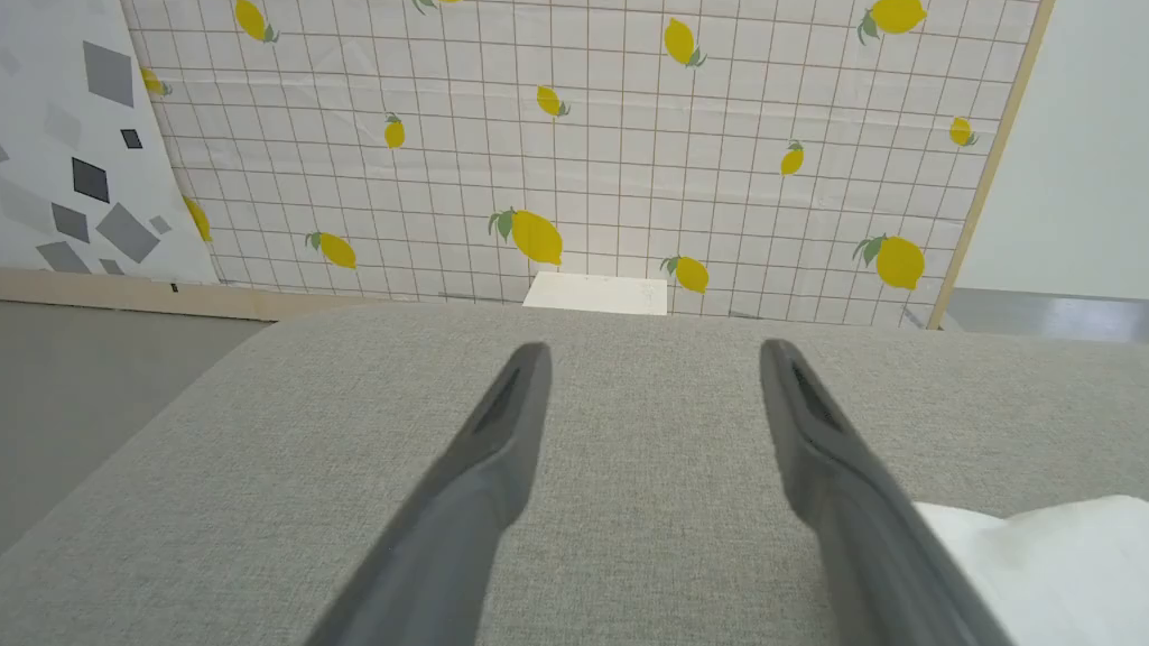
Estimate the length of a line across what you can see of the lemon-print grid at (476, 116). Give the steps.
True span ≈ 122.6 cm
Opposite edges: (160, 99), (987, 146)
Span in the image = √((987 − 160)² + (146 − 99)²) = 828 px
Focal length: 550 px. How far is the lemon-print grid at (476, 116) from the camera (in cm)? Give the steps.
Distance = focal length × true span ÷ span in the image = 550 × 122.6 ÷ 828 = 81.4 cm
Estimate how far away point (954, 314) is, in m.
1.110
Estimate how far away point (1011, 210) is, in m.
1.003
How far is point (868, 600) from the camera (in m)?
0.070
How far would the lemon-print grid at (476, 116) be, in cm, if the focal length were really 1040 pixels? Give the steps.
Distance = focal length × true span ÷ span in the image = 1040 × 122.6 ÷ 828 = 154.0 cm
